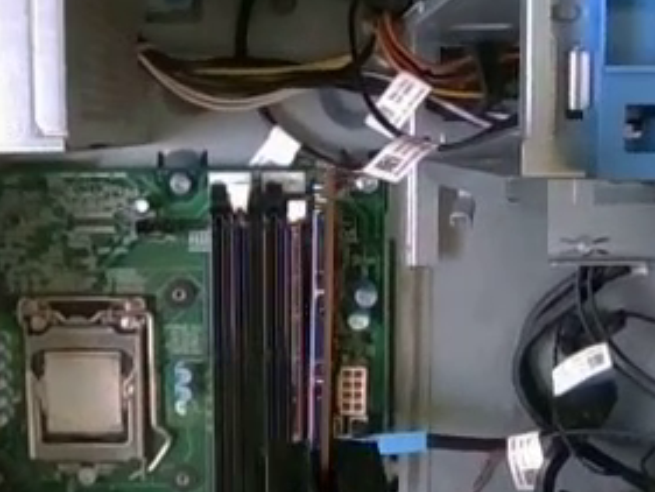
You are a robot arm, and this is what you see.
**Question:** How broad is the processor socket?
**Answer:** About 4.9 cm.

